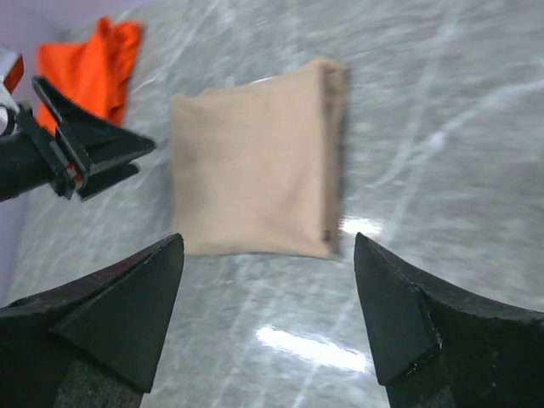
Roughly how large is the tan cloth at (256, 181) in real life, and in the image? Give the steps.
Actual size ~ 20.9 cm
Edges: (255, 251), (259, 82)
Apparent size = sqrt((259 - 255)**2 + (251 - 82)**2) = 169 px
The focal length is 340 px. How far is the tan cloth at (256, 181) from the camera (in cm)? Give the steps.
Depth = focal length * actual size / apparent size = 340 * 20.9 / 169 = 42.0 cm
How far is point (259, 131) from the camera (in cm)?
39.7
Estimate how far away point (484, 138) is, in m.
0.310
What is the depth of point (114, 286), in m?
0.089
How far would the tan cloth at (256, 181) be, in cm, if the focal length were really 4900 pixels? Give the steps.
Depth = focal length * actual size / apparent size = 4900 * 20.9 / 169 = 606.0 cm
